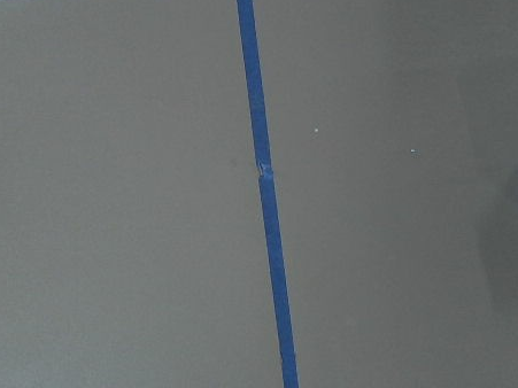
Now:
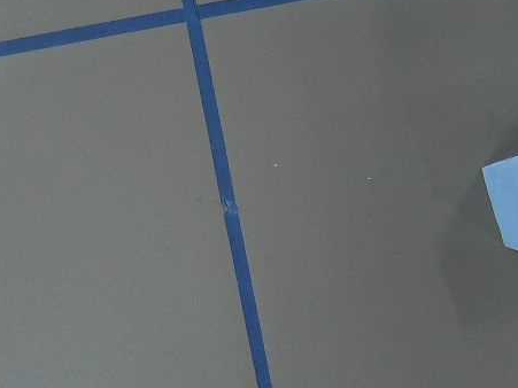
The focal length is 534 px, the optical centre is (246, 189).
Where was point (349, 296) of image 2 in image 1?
[382, 271]
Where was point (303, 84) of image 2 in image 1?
[352, 46]
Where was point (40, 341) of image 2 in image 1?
[60, 296]
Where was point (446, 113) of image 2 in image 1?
[499, 87]
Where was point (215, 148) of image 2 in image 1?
[254, 108]
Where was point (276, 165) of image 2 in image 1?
[316, 130]
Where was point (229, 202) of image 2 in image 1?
[264, 166]
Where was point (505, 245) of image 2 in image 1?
out of view
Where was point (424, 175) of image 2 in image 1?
[470, 150]
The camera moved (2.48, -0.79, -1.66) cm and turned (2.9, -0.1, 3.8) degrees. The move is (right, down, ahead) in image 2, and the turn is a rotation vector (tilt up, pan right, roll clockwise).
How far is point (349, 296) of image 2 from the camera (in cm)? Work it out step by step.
In image 1: (382, 271)
Lens distortion: small
Corrected for the turn = (382, 271) rotated by (-2.9, 0.1, -3.8) degrees = (390, 290)
Shift in x = 390 - 349 = 41 px
Pixels from centre = 390 - 246 = 144 px
Depth = (focal length · move right - pixels from centre · move ahead) / shift = (534 · 2.48 - 144 · (-1.66)) / 41 = (1324.32 - (-239.04)) / 41 = 1563.36 / 41 = 38.1 cm
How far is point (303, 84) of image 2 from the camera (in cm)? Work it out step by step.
In image 1: (352, 46)
Lens distortion: small
Corrected for the turn = (352, 46) rotated by (-2.9, 0.1, -3.8) degrees = (343, 68)
Shift in x = 343 - 303 = 40 px
Pixels from centre = 343 - 246 = 97 px
Depth = (focal length · move right - pixels from centre · move ahead) / shift = (534 · 2.48 - 97 · (-1.66)) / 40 = (1324.32 - (-161.02)) / 40 = 1485.34 / 40 = 37.1 cm
